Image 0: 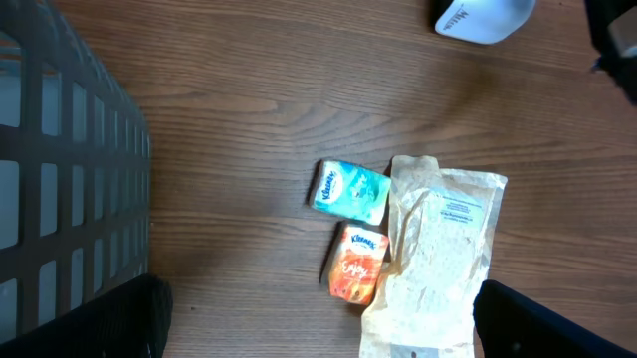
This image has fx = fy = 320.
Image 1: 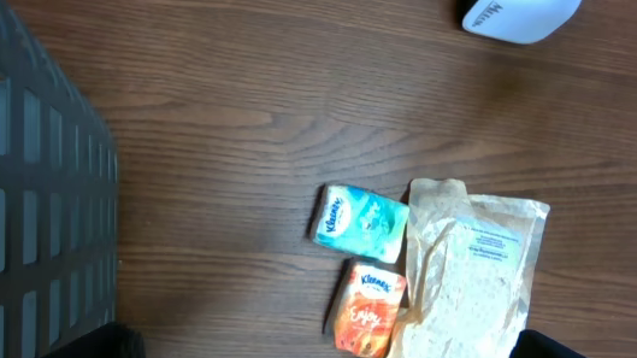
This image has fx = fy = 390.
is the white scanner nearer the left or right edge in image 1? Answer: Right
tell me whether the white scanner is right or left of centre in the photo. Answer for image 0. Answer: Right
